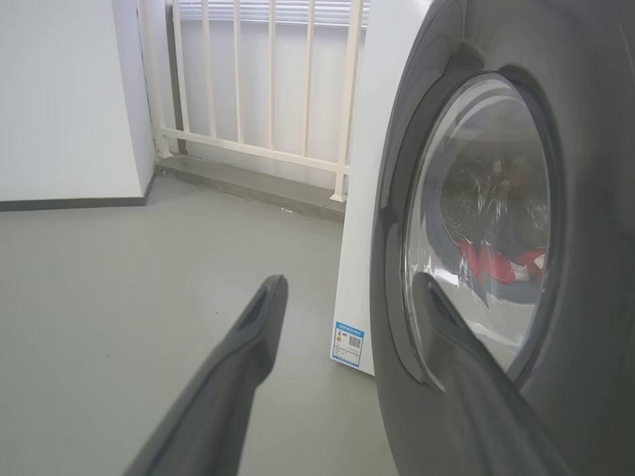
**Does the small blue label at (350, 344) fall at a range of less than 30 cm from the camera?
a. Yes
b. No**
b. No

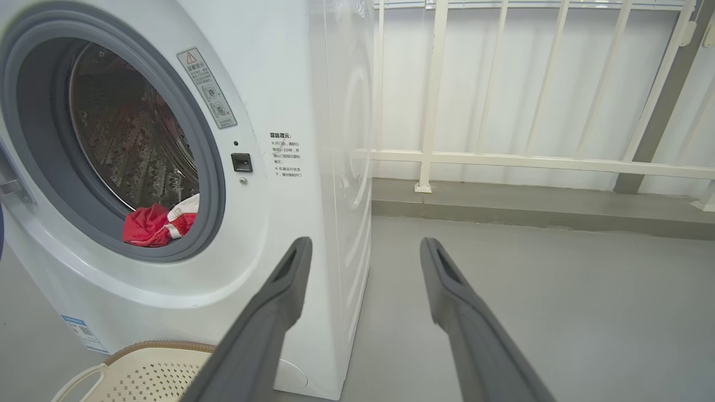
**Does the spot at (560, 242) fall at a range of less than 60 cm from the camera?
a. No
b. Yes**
a. No

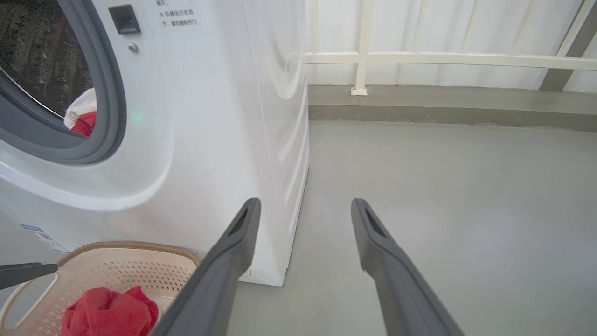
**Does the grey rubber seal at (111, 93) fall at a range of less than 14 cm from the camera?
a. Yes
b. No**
b. No

